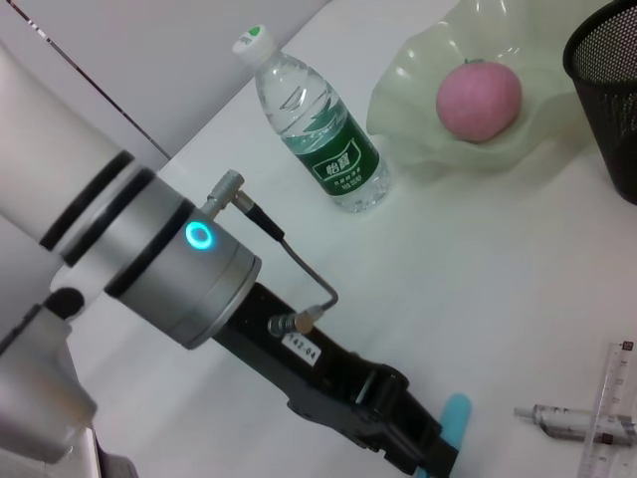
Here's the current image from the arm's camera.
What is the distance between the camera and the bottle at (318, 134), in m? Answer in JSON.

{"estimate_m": 0.485}

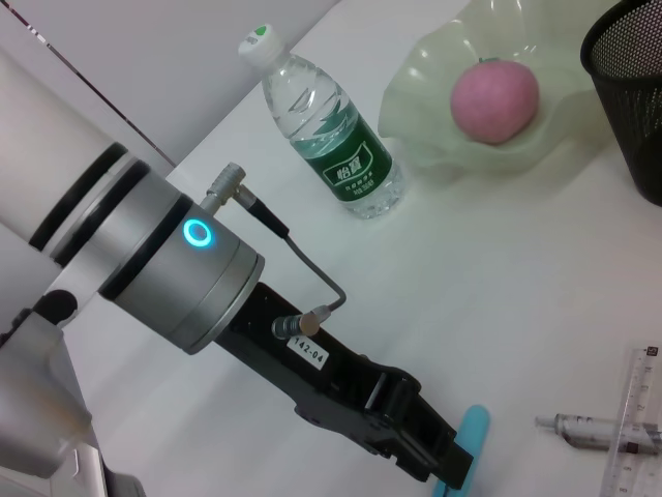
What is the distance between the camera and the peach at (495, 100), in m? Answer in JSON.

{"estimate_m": 0.469}

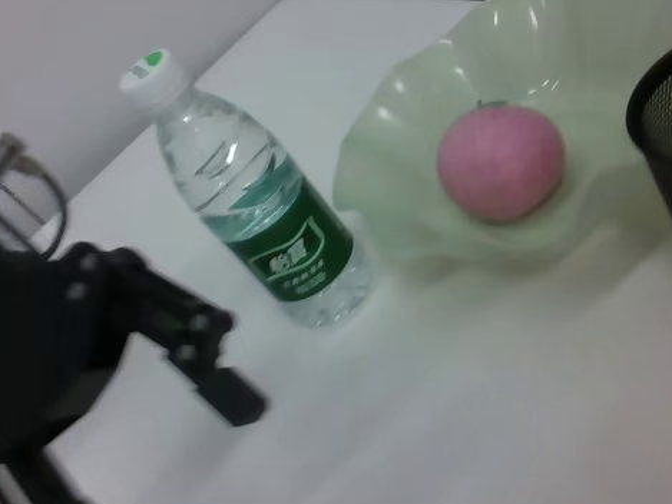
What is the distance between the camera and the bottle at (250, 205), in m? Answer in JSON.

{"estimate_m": 0.445}

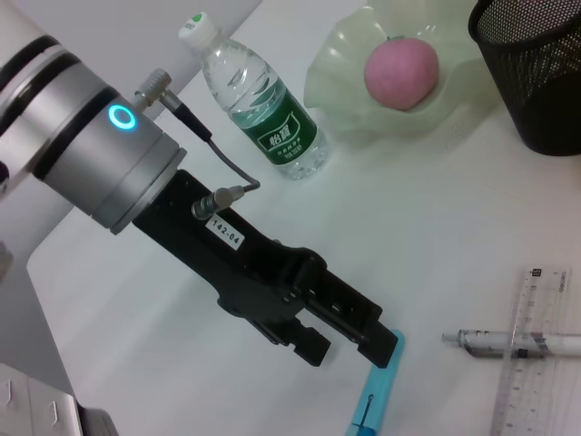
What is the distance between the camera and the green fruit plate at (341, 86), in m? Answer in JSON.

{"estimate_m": 0.559}

